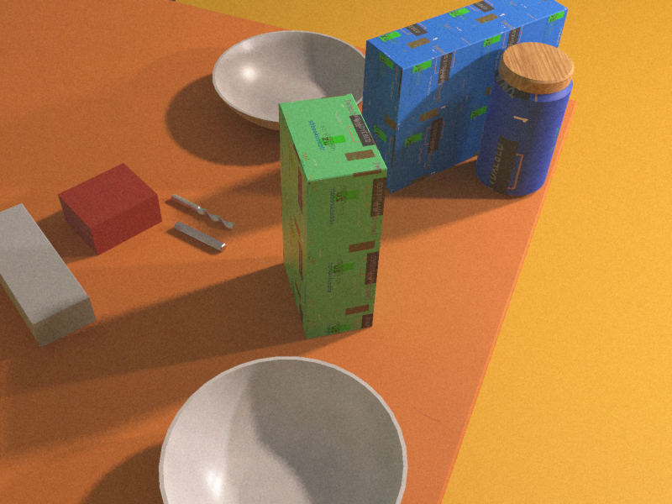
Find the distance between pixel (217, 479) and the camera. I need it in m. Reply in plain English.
Approximately 0.585 m.
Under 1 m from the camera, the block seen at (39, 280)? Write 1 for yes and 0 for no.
1
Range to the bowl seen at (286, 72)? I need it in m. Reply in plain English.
0.952 m, roughly.
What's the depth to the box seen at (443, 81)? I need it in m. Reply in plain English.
0.754 m or so.
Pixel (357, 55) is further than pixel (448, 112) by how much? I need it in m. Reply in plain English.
0.135 m farther.
